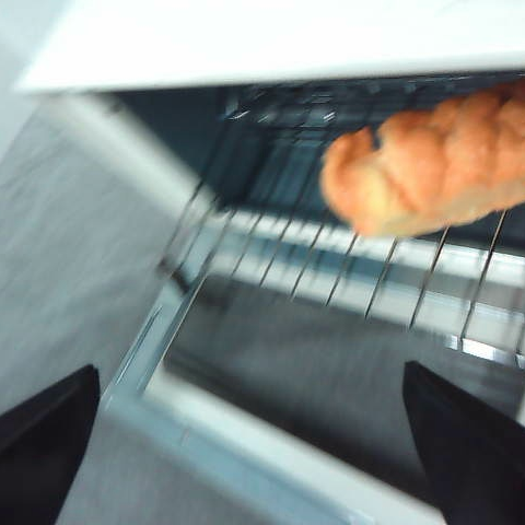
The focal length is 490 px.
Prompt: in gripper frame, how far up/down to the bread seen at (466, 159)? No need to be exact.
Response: 4 cm up

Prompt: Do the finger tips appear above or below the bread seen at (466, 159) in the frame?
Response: below

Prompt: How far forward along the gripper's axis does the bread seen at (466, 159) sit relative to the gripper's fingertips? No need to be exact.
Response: 10 cm

